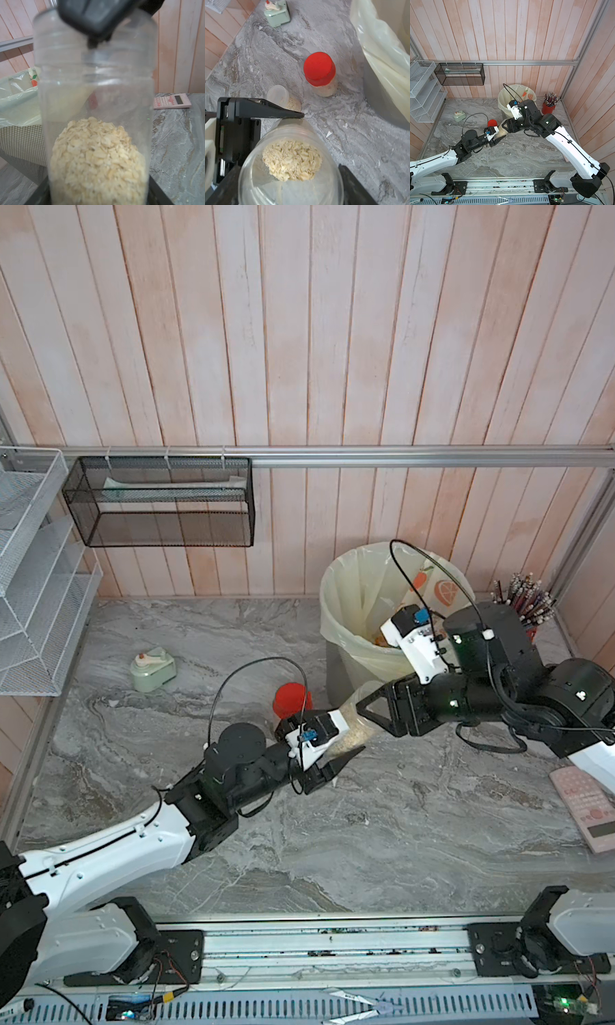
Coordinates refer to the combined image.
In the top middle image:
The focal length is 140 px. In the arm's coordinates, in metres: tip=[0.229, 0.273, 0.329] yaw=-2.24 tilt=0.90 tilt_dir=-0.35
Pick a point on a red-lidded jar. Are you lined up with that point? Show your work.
Red-lidded jar: at (319, 70)
Going straight down, the gripper lands at: (336, 160)
Gap right in the image ≈ -0.004 m
Gap up in the image ≈ 0.169 m
Image right, in the arm's axes = (cos(yaw), sin(yaw)) = (cos(-2.24), sin(-2.24)) = (-0.620, -0.784)
Image up, in the arm's axes = (-sin(yaw), cos(yaw)) = (0.784, -0.620)
Move = gap right × image right + gap up × image up = -0.004 × (-0.620, -0.784) + 0.169 × (0.784, -0.620) = (0.135, -0.102) m
New position = tip + move = (0.229, 0.273) + (0.135, -0.102) = (0.364, 0.171) m
Length of the move = √(0.135² + (-0.102)²) = 0.169 m
Lined up (within 0.02 m)? 0.169 ≥ 0.02, so no
